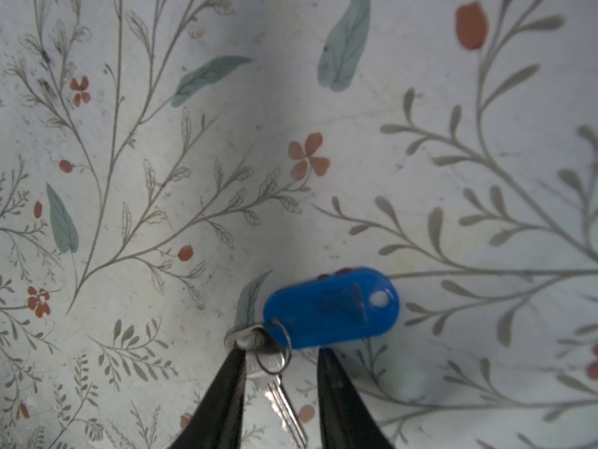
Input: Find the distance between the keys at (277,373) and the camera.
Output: Maybe 10.2 centimetres.
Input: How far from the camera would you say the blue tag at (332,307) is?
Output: It's about 9.2 centimetres away.
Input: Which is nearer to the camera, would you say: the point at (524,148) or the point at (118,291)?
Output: the point at (524,148)
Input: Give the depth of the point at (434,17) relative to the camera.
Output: 7.1 centimetres from the camera.
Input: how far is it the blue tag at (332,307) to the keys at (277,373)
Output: Best guess: 3.6 centimetres.
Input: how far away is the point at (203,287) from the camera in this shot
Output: Close to 10.4 centimetres.
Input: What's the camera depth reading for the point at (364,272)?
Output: It's about 8.8 centimetres away.
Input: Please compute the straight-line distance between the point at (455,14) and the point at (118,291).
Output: Approximately 15.9 centimetres.
